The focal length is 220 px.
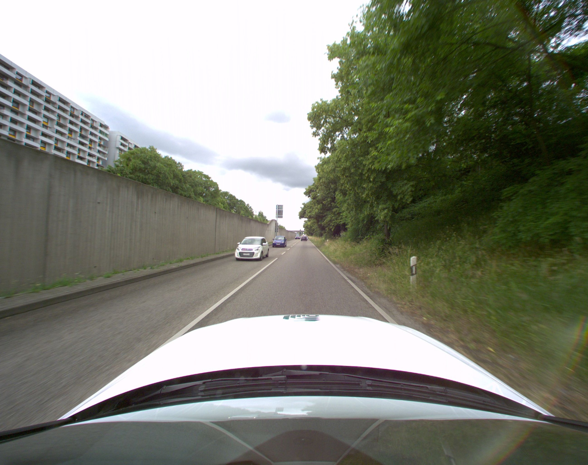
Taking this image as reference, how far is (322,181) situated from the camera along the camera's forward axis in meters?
10.6

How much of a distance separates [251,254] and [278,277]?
6.20 metres

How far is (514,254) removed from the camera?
541 cm

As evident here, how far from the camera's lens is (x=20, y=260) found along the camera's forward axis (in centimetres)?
497

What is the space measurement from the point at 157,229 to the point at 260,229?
21815 mm

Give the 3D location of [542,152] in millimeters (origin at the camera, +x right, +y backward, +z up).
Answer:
(8685, -7802, 2768)

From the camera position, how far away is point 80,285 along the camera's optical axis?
5.68m

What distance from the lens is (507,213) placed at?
5.00m

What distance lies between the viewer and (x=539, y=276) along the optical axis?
3.19m

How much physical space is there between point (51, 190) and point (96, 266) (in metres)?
2.41

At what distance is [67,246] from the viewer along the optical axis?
597 cm

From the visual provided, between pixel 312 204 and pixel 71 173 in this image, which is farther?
pixel 312 204

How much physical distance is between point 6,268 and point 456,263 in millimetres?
10563

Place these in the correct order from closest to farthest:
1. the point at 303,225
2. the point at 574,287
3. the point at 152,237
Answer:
the point at 574,287 → the point at 152,237 → the point at 303,225

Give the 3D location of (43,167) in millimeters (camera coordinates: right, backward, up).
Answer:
(-6205, -5361, 1519)

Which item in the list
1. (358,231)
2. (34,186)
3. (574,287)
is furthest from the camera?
(358,231)

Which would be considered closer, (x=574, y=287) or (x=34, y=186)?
(x=574, y=287)

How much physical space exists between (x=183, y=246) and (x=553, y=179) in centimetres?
1370

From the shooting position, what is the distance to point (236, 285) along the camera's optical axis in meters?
6.62

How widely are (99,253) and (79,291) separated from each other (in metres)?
2.01

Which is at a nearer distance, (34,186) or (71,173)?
(34,186)

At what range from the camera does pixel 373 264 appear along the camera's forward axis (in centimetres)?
1035

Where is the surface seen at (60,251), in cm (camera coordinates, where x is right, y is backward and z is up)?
(-625, -577, -52)
